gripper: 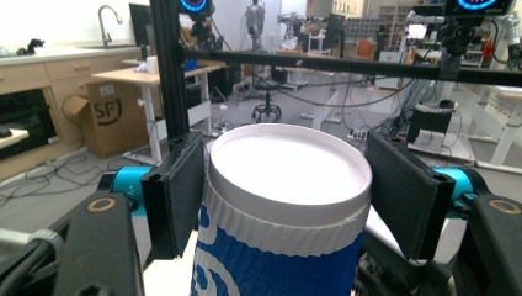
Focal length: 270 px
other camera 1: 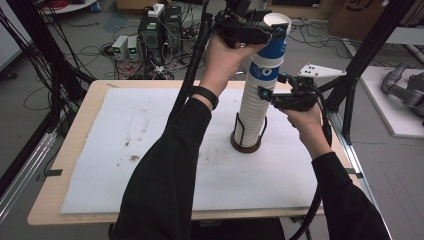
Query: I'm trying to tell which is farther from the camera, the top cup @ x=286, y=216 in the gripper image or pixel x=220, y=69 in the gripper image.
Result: Pixel x=220, y=69 in the gripper image.
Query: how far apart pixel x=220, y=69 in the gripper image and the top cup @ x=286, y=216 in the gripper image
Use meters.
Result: 4.07 metres.
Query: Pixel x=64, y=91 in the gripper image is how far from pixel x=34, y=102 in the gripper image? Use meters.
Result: 0.23 metres.
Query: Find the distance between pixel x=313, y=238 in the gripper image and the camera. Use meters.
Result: 0.08 metres.
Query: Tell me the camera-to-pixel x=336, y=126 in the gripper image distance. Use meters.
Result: 3.12 metres.
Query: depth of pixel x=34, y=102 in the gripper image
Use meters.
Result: 2.10 metres.
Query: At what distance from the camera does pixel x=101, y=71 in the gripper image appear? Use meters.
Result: 2.49 metres.
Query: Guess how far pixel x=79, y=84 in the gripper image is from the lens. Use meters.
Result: 2.34 metres.
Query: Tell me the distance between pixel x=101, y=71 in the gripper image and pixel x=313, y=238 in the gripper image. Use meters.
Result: 2.94 metres.
